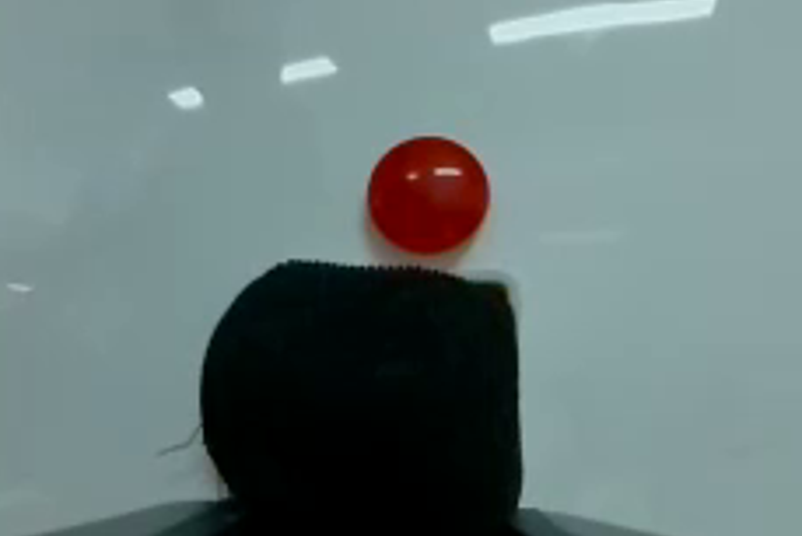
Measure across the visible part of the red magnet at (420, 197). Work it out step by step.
True size ≈ 2.9 cm
Opposite edges: (365, 197), (488, 197)
Apparent size = 488 - 365 = 123 px
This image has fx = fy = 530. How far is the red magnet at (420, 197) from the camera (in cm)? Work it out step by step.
Depth = focal length · true size / apparent size = 530 · 2.9 / 123 = 12.5 cm
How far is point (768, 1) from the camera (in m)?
0.13
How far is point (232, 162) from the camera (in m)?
0.14
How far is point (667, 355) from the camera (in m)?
0.12
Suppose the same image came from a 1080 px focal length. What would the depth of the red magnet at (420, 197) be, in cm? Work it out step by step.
Depth = focal length · true size / apparent size = 1080 · 2.9 / 123 = 25.5 cm
